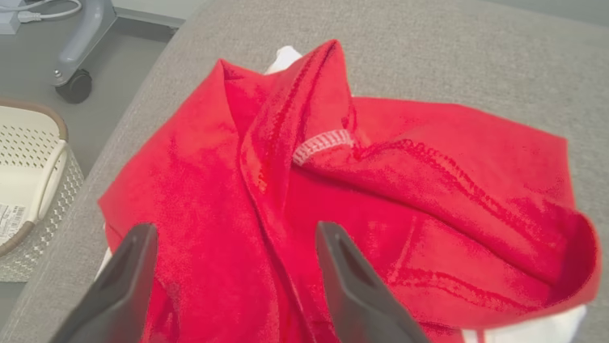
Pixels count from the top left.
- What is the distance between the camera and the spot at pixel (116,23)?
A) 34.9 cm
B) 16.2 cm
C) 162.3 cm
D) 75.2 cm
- D
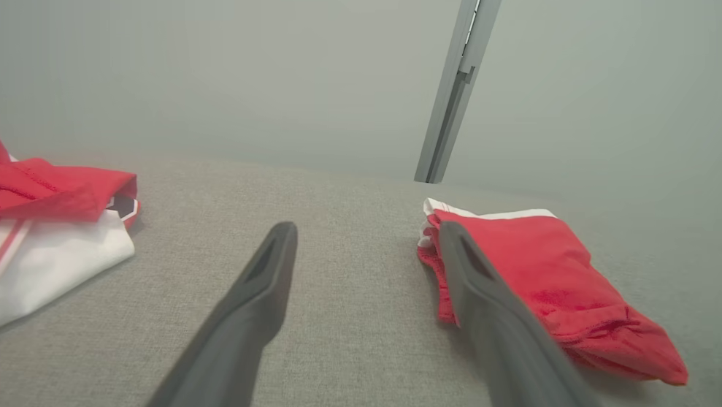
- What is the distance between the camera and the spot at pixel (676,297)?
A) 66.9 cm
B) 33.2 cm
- B
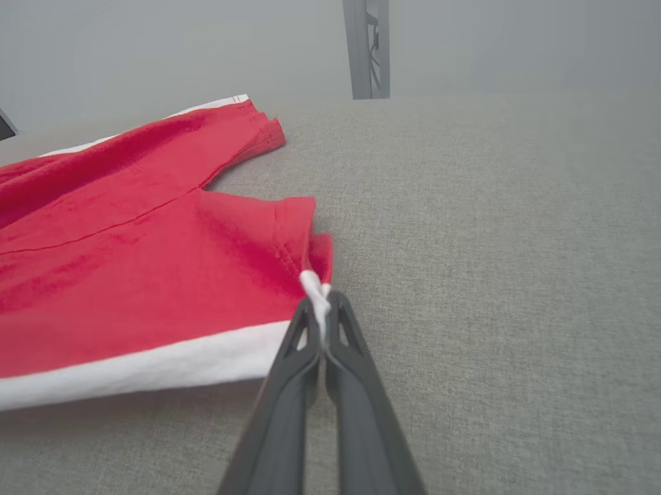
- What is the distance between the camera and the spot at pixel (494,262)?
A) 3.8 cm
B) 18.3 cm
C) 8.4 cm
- B
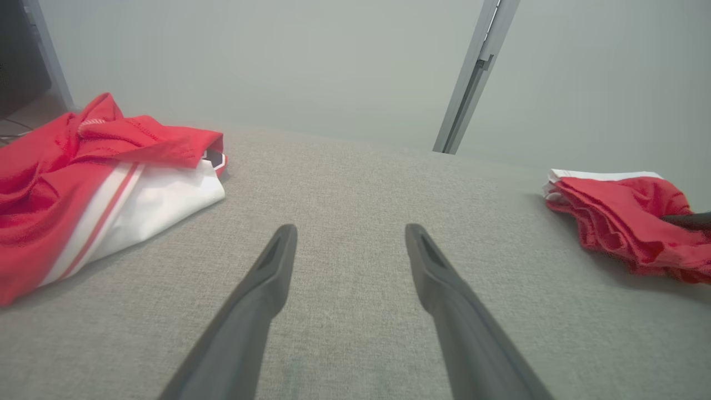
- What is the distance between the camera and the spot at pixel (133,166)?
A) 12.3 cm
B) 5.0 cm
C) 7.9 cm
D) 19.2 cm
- D
